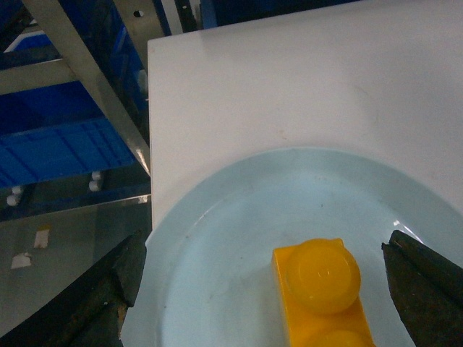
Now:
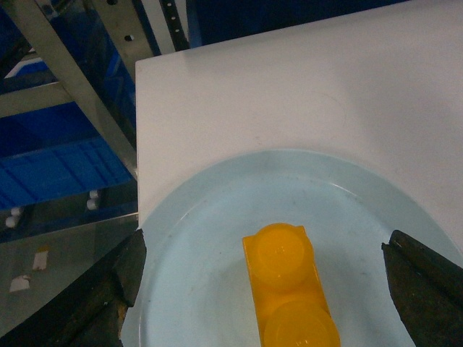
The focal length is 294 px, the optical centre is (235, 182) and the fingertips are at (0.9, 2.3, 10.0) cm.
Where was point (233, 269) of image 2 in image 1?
[255, 276]
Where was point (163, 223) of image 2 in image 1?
[180, 222]
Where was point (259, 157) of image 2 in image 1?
[284, 155]
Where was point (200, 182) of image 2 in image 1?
[220, 180]
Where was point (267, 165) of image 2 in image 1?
[293, 163]
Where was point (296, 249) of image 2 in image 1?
[342, 272]
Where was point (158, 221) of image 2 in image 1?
[174, 221]
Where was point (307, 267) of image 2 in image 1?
[353, 292]
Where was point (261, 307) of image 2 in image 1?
[297, 330]
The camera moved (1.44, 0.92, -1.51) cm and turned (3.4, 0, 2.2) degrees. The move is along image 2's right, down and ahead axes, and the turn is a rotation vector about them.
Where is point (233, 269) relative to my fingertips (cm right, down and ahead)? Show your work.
Match in image 1: (255, 276)
Lens distortion: small
With the camera's turn undone = (255, 276) rotated by (-3.4, 0, -2.2) degrees = (259, 295)
Disparity in x = 259 - 233 = 26 px
Pixels from centre = 259 - 235 = 24 px
Depth = (focal length · move right - pixels from centre · move ahead) / disparity = (294 · 1.44 - 24 · (-1.51)) / 26 = (423.36 - (-36.24)) / 26 = 459.6 / 26 = 17.7 cm
Right of the camera = (x - centre x) · depth / focal length = (233 - 235) · 17.7 / 294 = -0.1 cm
Down from the camera = (y - centre y) · depth / focal length = (269 - 182) · 17.7 / 294 = 5.2 cm
Offset = (right, down, depth) - fingertips = (-0.1, 5.2, 17.7) - (0.9, 2.3, 10.0) = (-1.0, 2.9, 7.7) cm
Would closing now pinch that exact spot? no
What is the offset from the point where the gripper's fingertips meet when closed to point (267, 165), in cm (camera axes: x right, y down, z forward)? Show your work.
Match in image 1: (293, 163)
Lens distortion: small
With the camera's turn undone = (293, 163) rotated by (-3.4, 0, -2.2) degrees = (292, 178)
Disparity in x = 292 - 267 = 25 px
Pixels from centre = 292 - 235 = 57 px
Depth = (focal length · move right - pixels from centre · move ahead) / disparity = (294 · 1.44 - 57 · (-1.51)) / 25 = (423.36 - (-86.07)) / 25 = 509.43 / 25 = 20.4 cm
Right of the camera = (x - centre x) · depth / focal length = (267 - 235) · 20.4 / 294 = 2.2 cm
Down from the camera = (y - centre y) · depth / focal length = (165 - 182) · 20.4 / 294 = -1.2 cm
Offset = (right, down, depth) - fingertips = (2.2, -1.2, 20.4) - (0.9, 2.3, 10.0) = (1.3, -3.5, 10.4) cm
Would closing now pinch that exact spot? no
